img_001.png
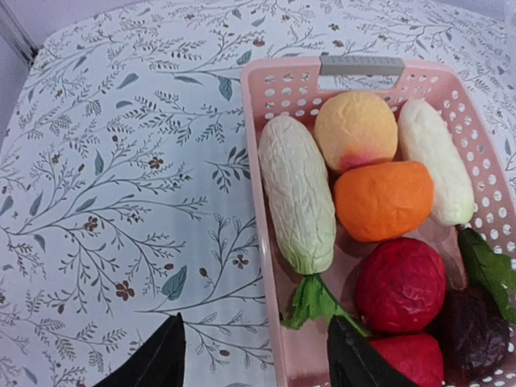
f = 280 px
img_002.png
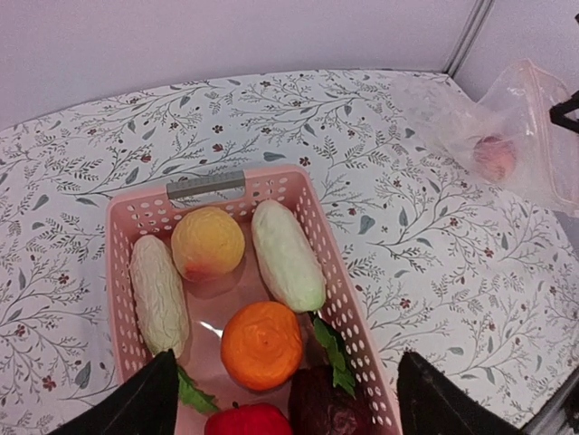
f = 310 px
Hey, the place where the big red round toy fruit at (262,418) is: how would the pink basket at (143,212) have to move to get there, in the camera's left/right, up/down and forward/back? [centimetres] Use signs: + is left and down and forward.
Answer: -12.8, 16.5, -8.6
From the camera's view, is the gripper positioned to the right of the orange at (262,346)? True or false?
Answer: true
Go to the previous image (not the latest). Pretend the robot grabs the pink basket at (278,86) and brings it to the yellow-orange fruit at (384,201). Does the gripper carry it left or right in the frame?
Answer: right
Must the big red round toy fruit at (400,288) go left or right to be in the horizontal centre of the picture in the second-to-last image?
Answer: left
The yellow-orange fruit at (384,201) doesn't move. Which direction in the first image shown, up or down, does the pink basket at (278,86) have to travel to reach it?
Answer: down
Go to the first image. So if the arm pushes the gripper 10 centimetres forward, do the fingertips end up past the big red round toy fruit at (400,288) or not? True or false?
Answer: true
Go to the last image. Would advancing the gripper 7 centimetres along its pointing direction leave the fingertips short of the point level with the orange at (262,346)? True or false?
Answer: true
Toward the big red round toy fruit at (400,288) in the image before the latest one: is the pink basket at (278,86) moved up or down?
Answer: down
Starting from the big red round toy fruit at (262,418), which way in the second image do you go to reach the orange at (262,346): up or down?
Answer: up
